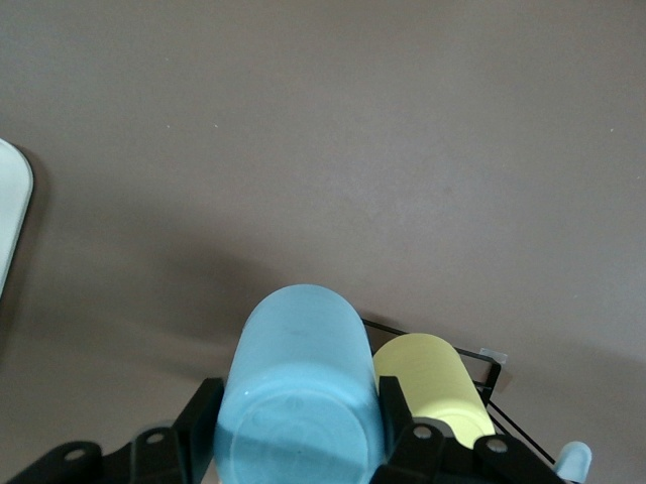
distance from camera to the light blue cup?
12.2 cm
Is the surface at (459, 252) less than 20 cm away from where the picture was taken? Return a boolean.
false
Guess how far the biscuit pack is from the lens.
no biscuit pack visible
